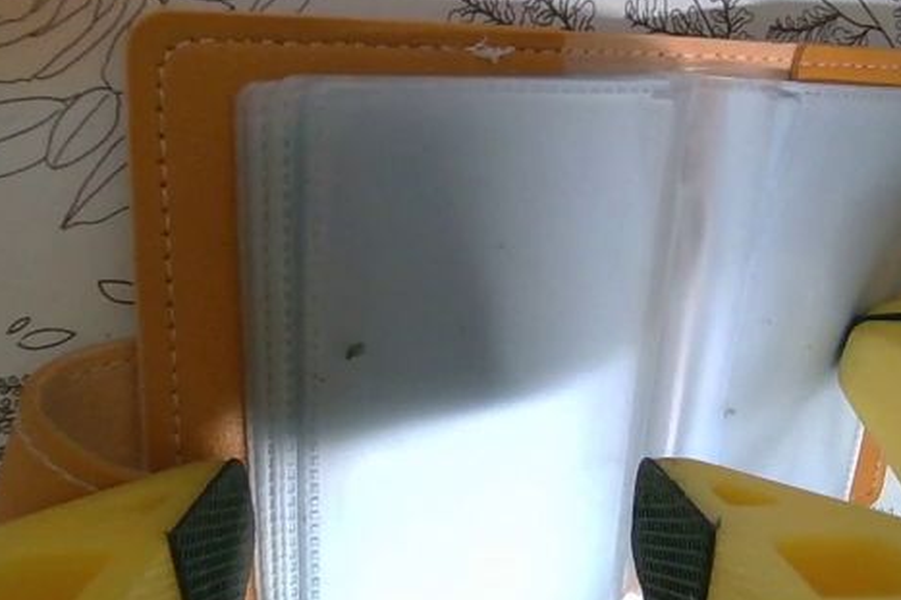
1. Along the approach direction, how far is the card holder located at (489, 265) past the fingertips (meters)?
Roughly 0.020 meters ahead of the tips.
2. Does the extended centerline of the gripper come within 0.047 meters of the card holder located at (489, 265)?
Yes.
